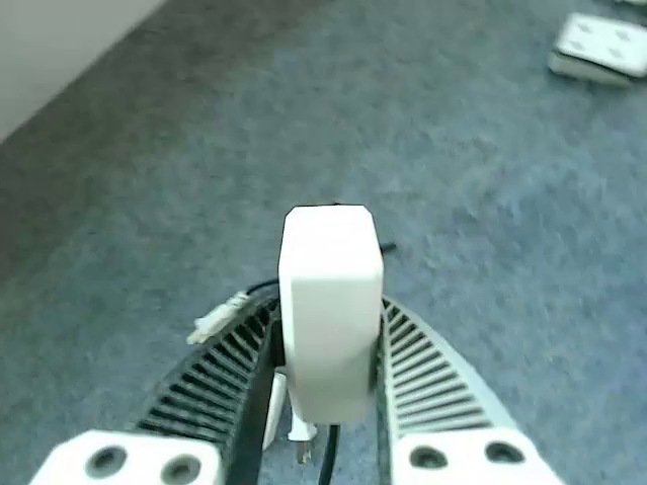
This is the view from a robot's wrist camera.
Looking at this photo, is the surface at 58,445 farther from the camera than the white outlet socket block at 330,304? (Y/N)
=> Y.
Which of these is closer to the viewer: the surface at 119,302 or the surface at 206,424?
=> surface at 206,424
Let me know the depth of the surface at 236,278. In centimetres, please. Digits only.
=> 33.4
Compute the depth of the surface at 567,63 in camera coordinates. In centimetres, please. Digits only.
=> 28.0
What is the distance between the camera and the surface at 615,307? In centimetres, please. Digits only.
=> 26.8
